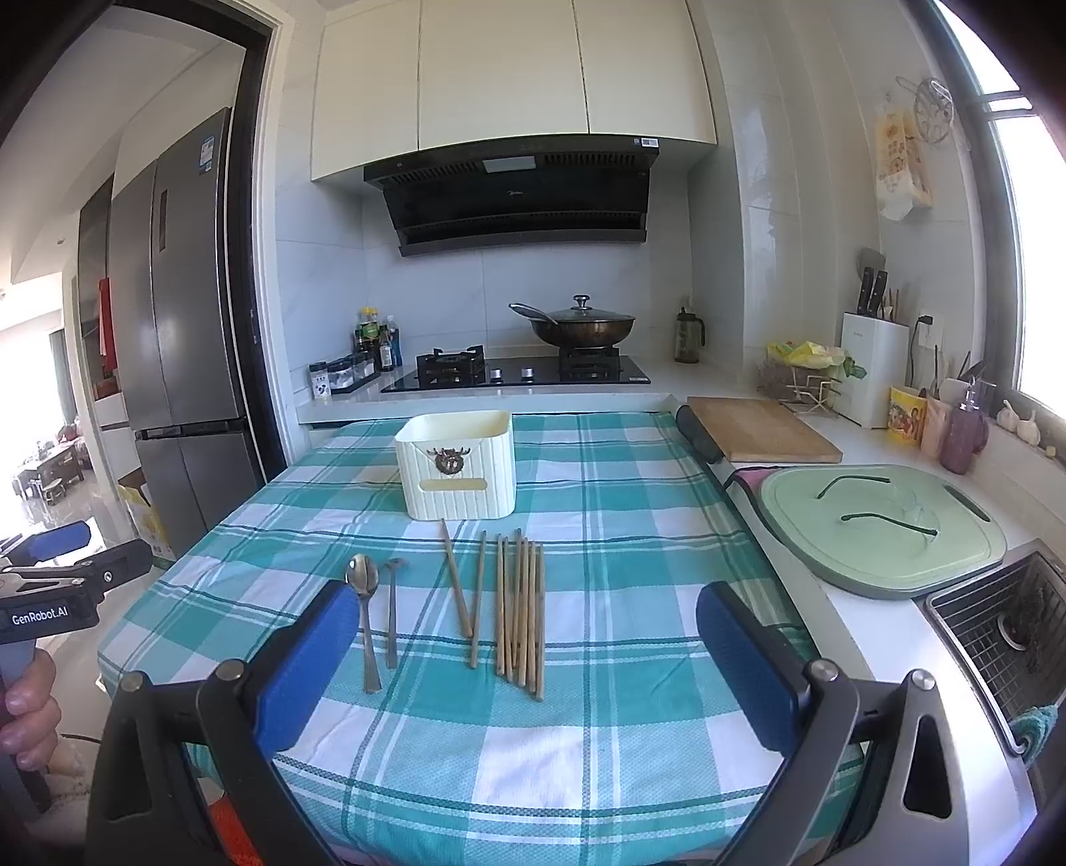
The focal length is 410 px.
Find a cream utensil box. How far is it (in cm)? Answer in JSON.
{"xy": [457, 458], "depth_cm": 53.8}
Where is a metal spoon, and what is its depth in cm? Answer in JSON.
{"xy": [360, 575], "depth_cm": 43.6}
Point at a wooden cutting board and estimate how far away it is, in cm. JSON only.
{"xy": [753, 431], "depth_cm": 62.5}
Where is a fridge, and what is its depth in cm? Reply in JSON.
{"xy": [179, 374], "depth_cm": 98.2}
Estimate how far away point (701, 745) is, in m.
0.24
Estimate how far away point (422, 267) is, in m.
1.41
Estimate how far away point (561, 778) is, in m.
0.23
